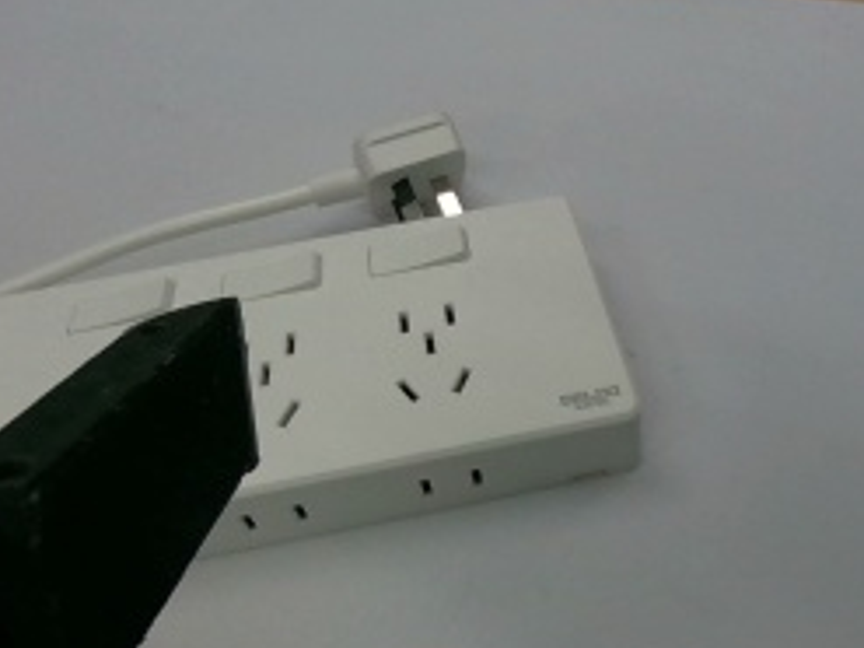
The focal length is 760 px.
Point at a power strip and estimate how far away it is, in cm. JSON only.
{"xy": [442, 376], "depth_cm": 19.6}
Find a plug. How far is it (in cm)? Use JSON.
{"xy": [411, 155], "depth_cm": 25.2}
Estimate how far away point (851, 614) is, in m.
0.171
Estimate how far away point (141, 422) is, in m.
0.072
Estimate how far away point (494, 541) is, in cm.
19.0
